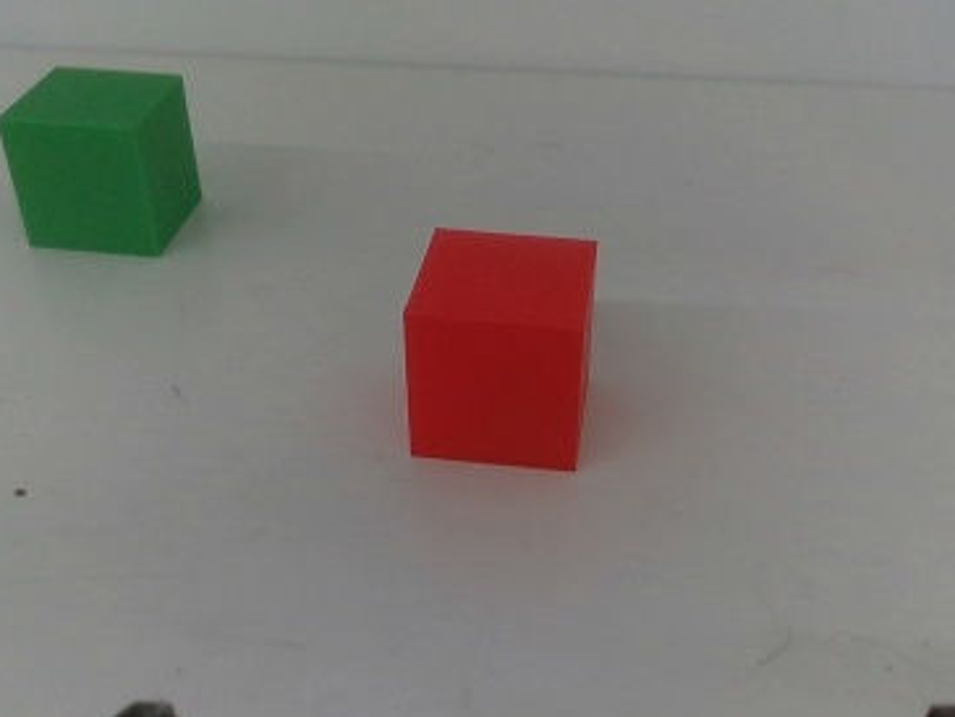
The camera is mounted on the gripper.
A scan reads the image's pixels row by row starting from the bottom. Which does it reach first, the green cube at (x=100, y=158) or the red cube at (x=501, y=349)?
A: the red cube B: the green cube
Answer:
A
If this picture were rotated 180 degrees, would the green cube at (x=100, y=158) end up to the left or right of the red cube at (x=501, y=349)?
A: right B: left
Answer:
A
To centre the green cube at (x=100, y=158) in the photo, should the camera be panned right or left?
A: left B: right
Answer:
A
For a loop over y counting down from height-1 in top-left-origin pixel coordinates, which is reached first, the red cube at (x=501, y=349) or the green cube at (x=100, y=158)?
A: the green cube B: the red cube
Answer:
B
